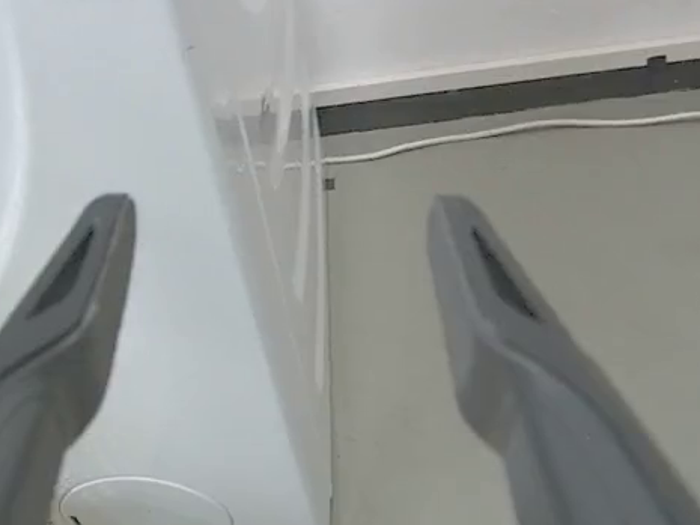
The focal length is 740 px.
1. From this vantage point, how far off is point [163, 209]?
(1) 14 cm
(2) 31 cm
(2) 31 cm
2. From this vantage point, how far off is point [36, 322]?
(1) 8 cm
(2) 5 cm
(1) 8 cm
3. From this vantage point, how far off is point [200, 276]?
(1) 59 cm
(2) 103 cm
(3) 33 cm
(3) 33 cm
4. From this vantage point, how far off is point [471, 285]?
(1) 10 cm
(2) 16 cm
(1) 10 cm
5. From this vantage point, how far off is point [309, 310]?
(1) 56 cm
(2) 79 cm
(1) 56 cm
